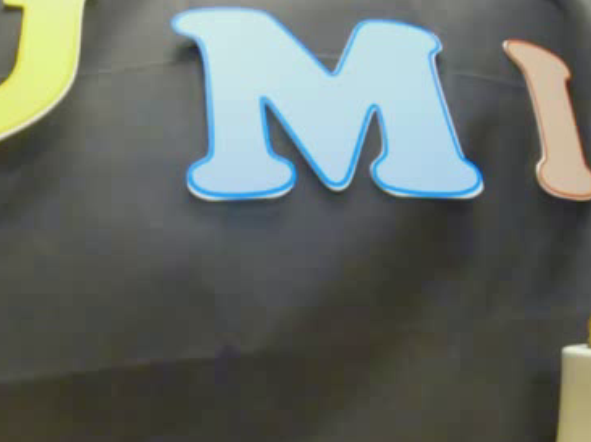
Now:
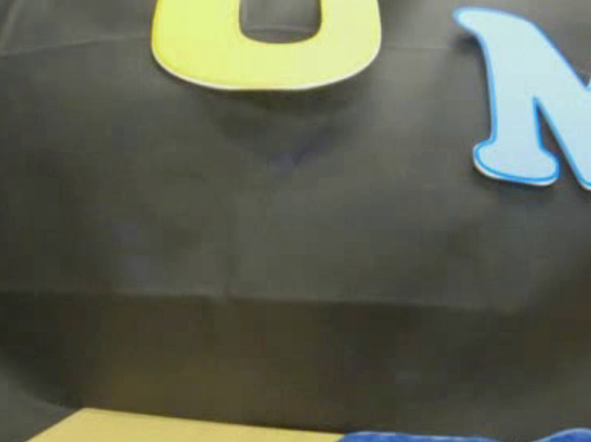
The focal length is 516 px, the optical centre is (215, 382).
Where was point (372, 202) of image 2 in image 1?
[76, 255]
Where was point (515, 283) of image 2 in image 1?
[258, 314]
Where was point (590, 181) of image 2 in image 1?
[337, 180]
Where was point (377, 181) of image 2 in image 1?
[79, 230]
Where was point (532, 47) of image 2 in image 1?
[264, 41]
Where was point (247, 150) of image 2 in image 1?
out of view
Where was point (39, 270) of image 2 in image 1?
out of view
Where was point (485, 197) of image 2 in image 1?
[207, 224]
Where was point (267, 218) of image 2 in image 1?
out of view
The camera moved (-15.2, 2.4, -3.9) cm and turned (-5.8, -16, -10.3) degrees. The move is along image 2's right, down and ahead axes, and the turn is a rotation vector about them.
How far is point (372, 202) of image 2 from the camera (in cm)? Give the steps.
In image 1: (76, 255)
Lens distortion: too large to triangulate
Estimated depth ≈ 55.6 cm
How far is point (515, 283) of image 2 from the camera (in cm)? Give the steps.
In image 1: (258, 314)
Lens distortion: too large to triangulate
Estimated depth ≈ 54.2 cm
